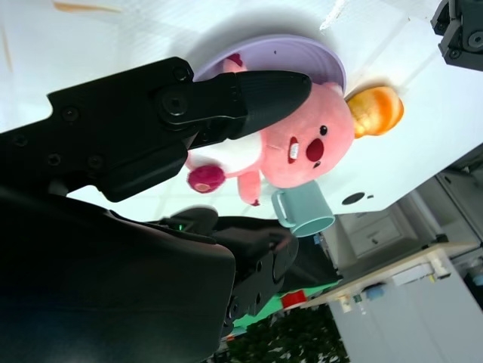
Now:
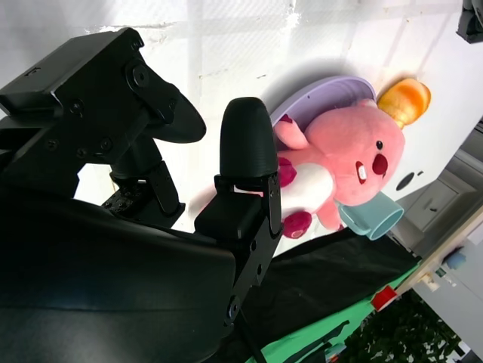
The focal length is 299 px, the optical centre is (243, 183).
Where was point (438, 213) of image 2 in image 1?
[377, 246]
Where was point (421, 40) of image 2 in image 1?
[415, 50]
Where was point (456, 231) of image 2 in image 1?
[385, 267]
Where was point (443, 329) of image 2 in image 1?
[340, 347]
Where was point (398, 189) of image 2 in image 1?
[343, 203]
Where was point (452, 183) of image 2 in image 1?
[400, 224]
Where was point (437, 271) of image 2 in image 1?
[355, 296]
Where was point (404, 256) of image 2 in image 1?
[327, 270]
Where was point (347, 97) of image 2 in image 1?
[318, 73]
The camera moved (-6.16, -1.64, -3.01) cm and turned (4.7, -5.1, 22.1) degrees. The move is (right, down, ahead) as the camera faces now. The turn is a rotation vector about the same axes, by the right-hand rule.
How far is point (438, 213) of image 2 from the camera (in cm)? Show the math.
Same point in image 1: (377, 246)
Lens distortion: small
Corrected for the turn = (377, 246) rotated by (-4.7, 5.1, -22.1) degrees = (432, 211)
Disparity in x = 432 - 438 = -6 px, too small to triangulate
Depth by eye ~ 170.8 cm
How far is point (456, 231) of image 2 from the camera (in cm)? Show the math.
Same point in image 1: (385, 267)
Lens distortion: small
Corrected for the turn = (385, 267) rotated by (-4.7, 5.1, -22.1) degrees = (450, 229)
Disparity in x = 450 - 456 = -6 px, too small to triangulate
Depth by eye ~ 161.1 cm
